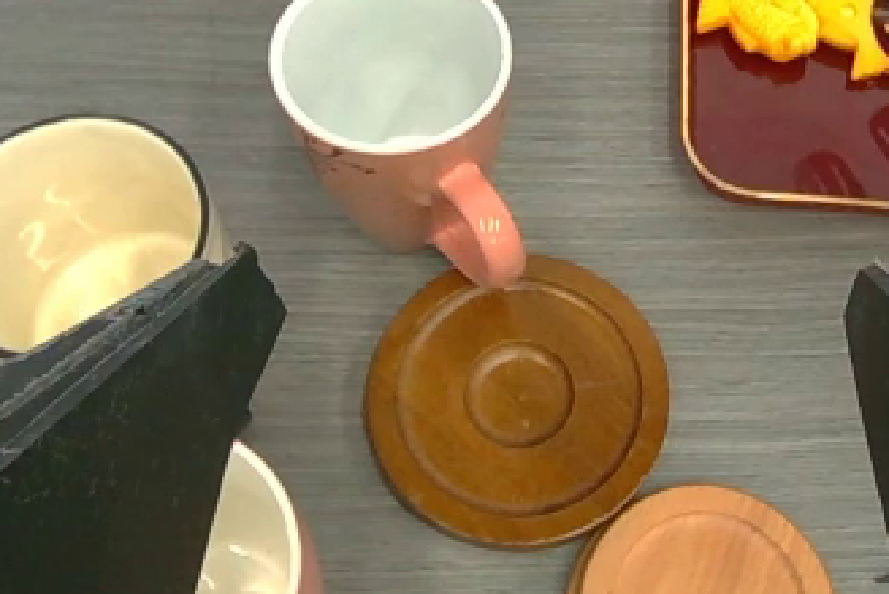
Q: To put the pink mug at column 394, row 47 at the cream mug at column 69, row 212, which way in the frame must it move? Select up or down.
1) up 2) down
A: 2) down
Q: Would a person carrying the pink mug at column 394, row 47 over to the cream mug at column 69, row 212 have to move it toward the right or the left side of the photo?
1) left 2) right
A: 1) left
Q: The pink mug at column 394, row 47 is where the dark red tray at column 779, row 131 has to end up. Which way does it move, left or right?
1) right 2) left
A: 2) left
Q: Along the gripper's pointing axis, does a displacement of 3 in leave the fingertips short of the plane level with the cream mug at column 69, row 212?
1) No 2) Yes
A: 2) Yes
